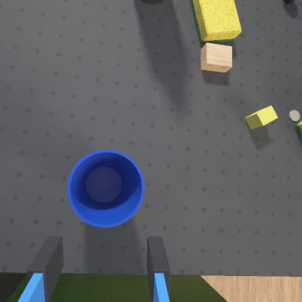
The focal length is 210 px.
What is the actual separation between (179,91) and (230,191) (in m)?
0.174

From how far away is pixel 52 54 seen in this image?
0.293 meters

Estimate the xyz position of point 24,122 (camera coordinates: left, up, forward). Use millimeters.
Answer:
(171, 38, 273)

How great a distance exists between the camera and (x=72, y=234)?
27.3cm

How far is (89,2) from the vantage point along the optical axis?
31.6cm

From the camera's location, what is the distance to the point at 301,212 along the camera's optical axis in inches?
14.40

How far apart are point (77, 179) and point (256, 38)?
0.380 meters

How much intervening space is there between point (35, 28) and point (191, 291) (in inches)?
36.58

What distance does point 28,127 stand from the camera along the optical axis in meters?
0.273

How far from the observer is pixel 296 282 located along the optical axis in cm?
139.3

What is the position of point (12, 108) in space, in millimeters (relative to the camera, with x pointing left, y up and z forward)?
(188, 58, 271)

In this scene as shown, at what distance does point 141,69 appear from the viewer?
325 mm

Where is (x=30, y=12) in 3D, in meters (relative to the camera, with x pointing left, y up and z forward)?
(0.174, 0.201, 0.291)

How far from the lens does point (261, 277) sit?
4.393 feet

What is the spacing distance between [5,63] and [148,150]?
234 millimetres

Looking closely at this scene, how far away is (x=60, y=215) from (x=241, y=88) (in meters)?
0.343

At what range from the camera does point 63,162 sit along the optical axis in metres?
0.280
